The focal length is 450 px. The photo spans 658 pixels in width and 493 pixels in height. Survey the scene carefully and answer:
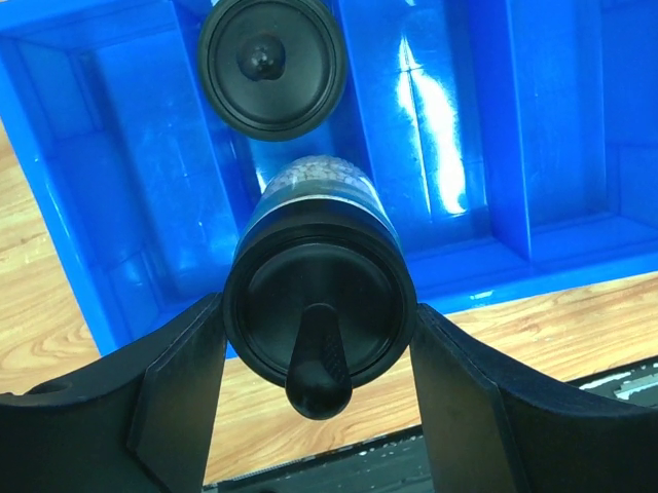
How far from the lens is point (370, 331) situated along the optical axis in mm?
134

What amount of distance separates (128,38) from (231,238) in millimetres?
142

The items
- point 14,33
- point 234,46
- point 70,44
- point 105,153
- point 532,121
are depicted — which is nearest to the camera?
point 234,46

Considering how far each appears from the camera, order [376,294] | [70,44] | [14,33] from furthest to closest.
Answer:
[70,44] > [14,33] > [376,294]

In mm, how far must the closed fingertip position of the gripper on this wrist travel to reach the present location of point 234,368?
228

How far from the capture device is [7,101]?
0.209 meters

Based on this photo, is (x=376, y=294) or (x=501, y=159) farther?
(x=501, y=159)

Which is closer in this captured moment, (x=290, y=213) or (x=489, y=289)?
(x=290, y=213)

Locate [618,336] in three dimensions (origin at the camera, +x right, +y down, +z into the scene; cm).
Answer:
(22.8, 7.1, 35.0)

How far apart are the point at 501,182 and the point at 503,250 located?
0.144 ft

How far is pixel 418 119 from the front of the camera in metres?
0.296

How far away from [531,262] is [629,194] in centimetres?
9.1

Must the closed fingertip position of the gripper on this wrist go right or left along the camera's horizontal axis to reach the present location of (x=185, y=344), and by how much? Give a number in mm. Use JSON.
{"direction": "left", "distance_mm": 29}

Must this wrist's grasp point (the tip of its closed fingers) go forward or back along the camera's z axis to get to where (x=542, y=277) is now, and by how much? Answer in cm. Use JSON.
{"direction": "forward", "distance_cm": 9.2}

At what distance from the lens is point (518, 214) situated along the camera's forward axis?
0.873ft

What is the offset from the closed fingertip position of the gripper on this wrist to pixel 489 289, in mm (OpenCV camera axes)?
(91, 3, 93)

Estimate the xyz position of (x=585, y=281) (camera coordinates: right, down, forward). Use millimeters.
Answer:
(139, 19, 242)

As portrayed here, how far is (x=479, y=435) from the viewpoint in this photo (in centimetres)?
7.9

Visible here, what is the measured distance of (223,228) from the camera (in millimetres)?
315

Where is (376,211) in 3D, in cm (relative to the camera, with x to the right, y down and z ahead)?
(1.7, -1.3, 16.4)

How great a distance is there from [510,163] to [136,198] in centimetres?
24.3

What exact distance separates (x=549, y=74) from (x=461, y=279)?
0.150 meters

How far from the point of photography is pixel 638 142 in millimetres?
270

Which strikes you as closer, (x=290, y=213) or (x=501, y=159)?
(x=290, y=213)

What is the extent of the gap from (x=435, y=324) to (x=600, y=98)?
0.261 metres

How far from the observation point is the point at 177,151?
298mm

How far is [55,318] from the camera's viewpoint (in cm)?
33.5
